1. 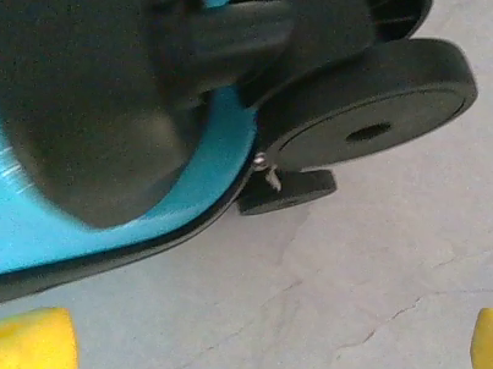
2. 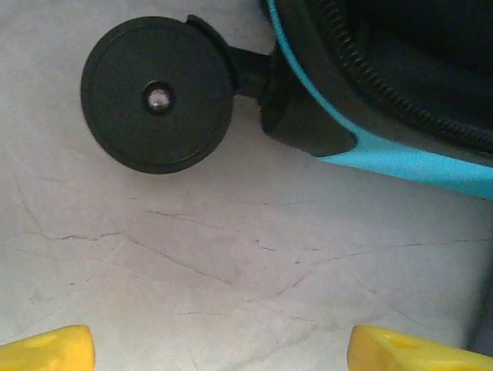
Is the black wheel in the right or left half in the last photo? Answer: left
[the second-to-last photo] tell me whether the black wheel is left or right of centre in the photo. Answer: right
